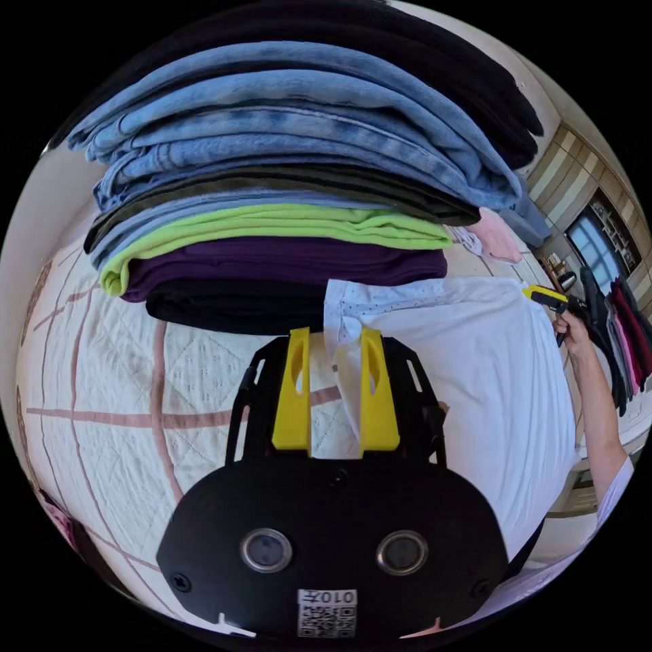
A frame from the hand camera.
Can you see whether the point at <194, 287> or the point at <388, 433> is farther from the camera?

point at <194, 287>

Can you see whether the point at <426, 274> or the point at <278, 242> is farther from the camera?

point at <426, 274>

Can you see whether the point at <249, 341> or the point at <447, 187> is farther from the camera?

point at <249, 341>

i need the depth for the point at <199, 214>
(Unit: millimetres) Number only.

102

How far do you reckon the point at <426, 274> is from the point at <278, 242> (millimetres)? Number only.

154

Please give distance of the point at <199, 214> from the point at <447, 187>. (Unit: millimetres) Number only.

180

